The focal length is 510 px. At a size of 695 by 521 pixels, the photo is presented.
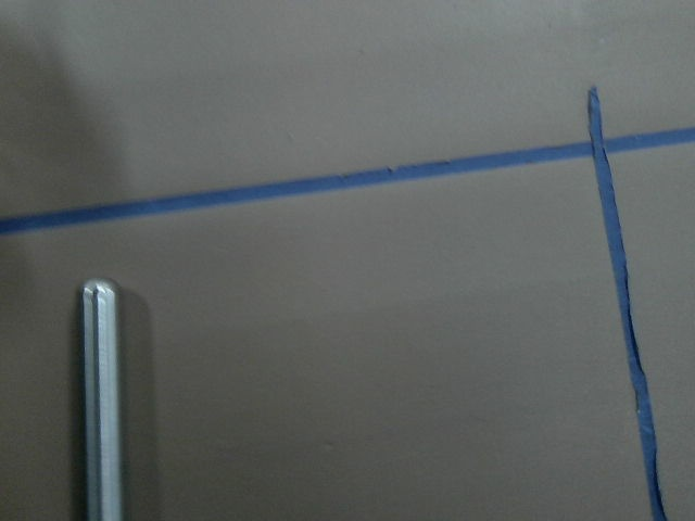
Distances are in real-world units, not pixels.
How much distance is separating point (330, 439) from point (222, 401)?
67 mm

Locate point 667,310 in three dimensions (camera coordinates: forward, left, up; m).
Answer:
(0.311, -0.197, -0.029)

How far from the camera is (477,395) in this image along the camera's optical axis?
0.301 m

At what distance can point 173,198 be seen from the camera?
0.983 feet

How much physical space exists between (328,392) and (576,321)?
0.156 m

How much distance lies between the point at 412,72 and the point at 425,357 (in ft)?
0.575

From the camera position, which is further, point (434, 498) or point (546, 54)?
point (546, 54)

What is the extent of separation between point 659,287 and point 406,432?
18.0cm

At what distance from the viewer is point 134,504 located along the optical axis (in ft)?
0.931

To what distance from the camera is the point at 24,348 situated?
286 millimetres

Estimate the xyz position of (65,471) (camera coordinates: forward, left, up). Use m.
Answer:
(0.282, 0.158, -0.117)

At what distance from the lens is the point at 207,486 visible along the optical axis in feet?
0.945

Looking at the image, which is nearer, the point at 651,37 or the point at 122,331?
the point at 122,331

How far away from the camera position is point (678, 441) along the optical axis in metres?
0.305

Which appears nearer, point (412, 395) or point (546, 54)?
point (412, 395)

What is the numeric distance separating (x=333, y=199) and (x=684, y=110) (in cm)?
23.2

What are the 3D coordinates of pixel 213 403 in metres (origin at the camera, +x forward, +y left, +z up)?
(0.292, 0.078, -0.081)

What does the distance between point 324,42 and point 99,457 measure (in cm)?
27.5

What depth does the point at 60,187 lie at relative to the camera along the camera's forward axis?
0.296 meters

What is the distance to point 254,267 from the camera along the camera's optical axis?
0.982 ft

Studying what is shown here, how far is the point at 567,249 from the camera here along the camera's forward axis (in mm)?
312
